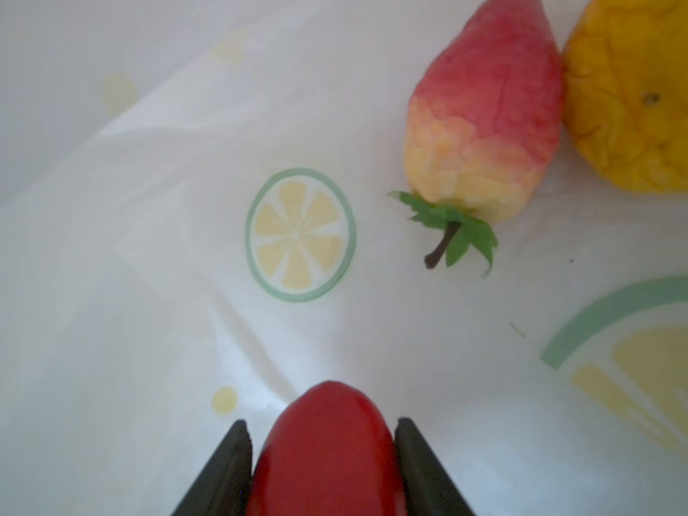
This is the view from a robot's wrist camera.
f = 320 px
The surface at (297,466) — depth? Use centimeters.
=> 7.4 cm.
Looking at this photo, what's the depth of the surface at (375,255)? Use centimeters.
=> 15.6 cm.
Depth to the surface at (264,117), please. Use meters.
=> 0.193 m.
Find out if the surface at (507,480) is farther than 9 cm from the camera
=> Yes.
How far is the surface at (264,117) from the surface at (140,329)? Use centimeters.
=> 16.9 cm.
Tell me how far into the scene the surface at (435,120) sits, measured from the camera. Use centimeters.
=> 10.3 cm.
